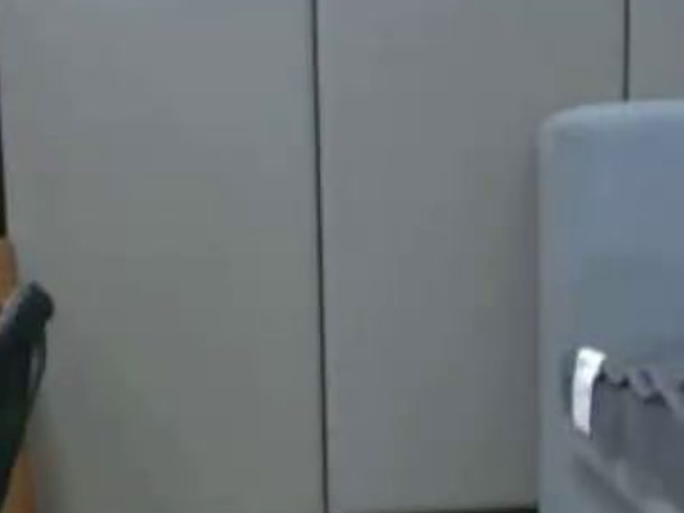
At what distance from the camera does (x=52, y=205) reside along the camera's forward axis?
141.4 centimetres

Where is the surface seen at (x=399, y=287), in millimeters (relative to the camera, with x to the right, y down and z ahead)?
(101, 43, 1450)

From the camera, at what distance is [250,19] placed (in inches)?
55.27

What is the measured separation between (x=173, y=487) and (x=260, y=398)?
0.201 meters

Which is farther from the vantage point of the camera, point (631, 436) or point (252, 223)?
point (252, 223)

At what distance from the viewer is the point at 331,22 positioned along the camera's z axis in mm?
1410

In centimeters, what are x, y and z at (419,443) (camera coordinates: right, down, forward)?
(14.0, 25.5, 147.5)

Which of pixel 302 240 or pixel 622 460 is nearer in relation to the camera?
pixel 622 460

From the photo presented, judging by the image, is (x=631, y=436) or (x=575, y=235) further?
(x=575, y=235)

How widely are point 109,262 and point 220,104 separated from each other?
0.919ft

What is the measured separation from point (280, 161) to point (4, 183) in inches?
18.59

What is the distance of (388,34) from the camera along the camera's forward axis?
1.415 meters

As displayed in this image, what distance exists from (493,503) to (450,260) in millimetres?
349

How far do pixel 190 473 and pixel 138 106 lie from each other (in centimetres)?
49.0

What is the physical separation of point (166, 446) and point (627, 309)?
803mm

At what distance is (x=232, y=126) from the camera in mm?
1416

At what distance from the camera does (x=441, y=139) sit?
1433 mm

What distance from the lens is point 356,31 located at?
55.61 inches

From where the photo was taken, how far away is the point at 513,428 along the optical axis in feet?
4.857

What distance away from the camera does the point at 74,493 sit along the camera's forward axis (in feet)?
4.771

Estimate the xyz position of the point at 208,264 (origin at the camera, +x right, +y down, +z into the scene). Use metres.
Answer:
(-0.233, 0.012, 1.432)
